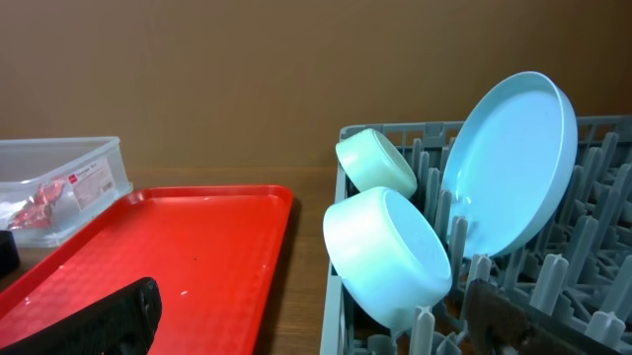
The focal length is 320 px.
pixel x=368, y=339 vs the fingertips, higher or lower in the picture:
lower
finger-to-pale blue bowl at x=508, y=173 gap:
297 millimeters
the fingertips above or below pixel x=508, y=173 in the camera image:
below
